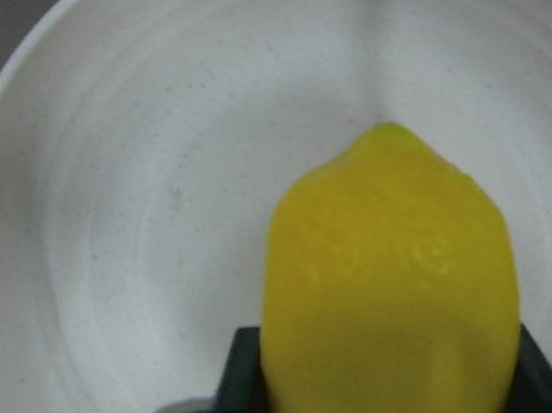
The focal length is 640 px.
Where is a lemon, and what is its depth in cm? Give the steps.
Pixel: (390, 328)
Endpoints: (264, 290), (516, 290)
Size in the image = 516 - 264 = 252 px
Real size ≈ 5.1 cm
Depth = focal length × real size / size in the image = 640 × 5.1 / 252 = 13.0 cm
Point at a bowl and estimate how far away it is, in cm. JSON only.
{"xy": [280, 22], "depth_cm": 16.7}
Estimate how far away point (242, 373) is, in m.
0.131
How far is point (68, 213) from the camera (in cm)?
17.2
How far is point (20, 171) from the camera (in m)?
0.161
